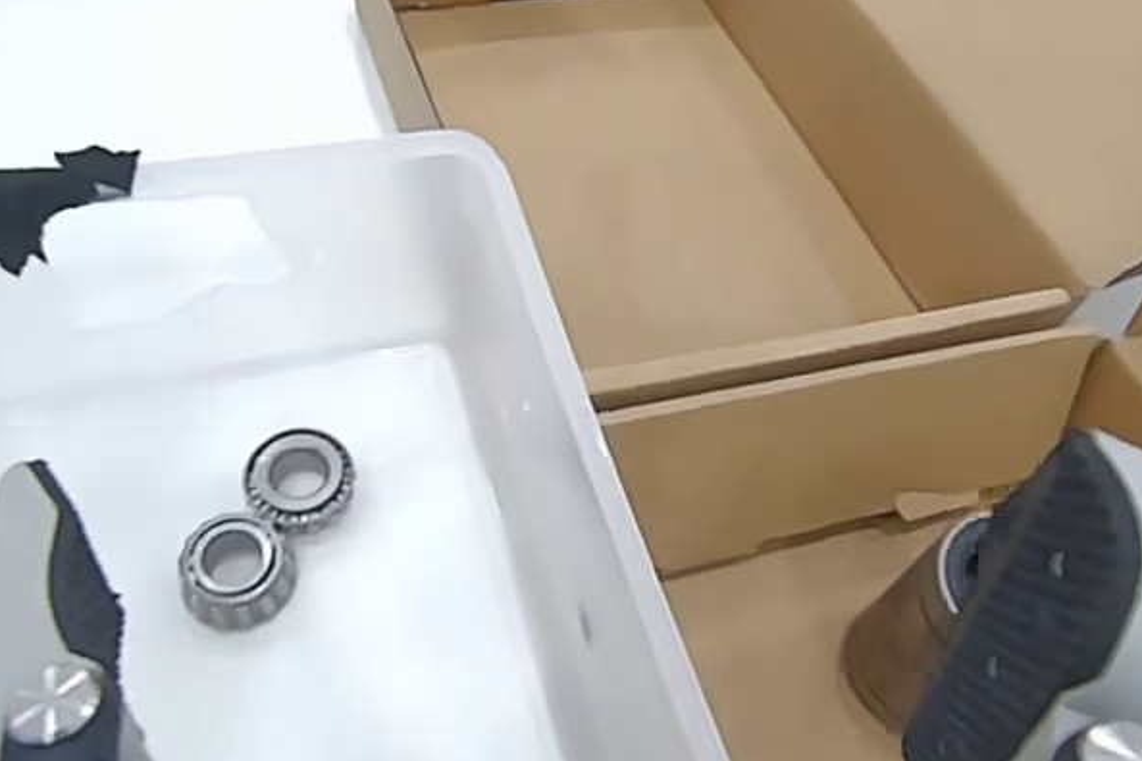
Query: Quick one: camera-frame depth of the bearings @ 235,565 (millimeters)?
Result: 312 mm or so.
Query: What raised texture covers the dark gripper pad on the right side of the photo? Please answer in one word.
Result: Ridges
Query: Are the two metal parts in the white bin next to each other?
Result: Yes, the two metal parts are next to each other.
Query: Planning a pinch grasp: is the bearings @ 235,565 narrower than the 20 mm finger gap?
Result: nope
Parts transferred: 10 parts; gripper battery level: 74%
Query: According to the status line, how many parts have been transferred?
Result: 10 parts
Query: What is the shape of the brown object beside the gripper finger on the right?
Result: The brown object is cylindrical.
